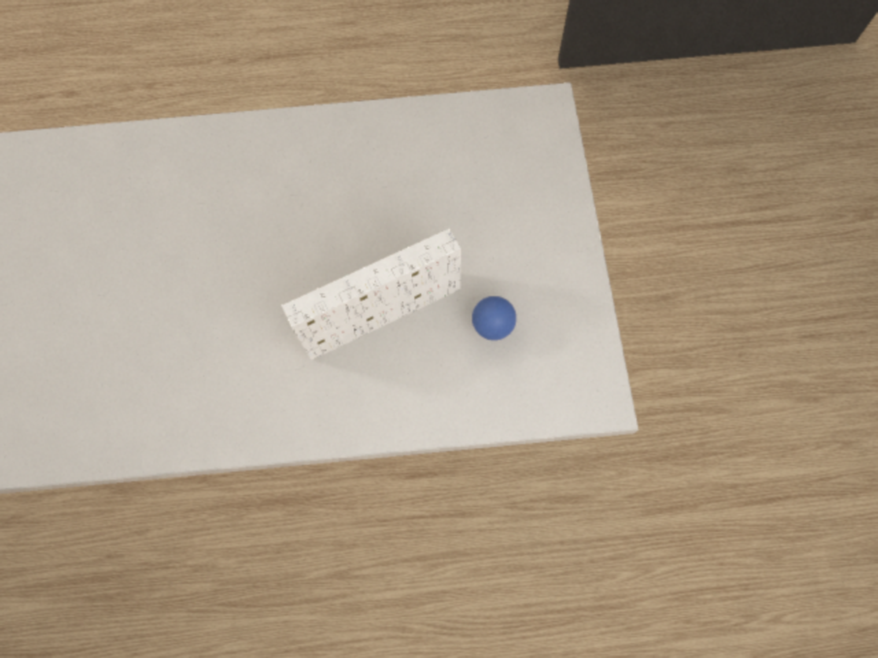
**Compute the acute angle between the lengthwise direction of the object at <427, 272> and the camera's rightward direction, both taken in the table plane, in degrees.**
27

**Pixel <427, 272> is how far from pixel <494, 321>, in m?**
0.122

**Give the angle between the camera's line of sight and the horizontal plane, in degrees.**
69

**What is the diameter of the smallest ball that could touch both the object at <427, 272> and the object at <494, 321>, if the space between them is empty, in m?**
0.046

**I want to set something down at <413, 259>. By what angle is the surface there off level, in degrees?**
1

